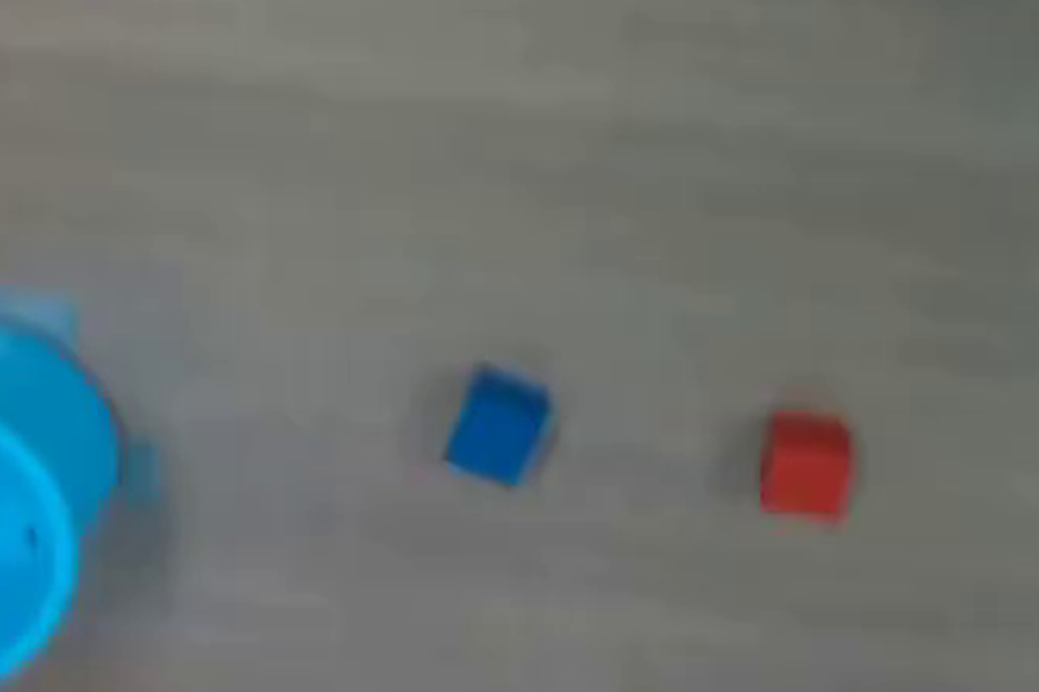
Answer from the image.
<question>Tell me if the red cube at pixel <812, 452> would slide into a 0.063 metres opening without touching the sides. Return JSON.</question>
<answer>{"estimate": true}</answer>
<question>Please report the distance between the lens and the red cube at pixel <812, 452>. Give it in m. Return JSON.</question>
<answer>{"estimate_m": 0.604}</answer>
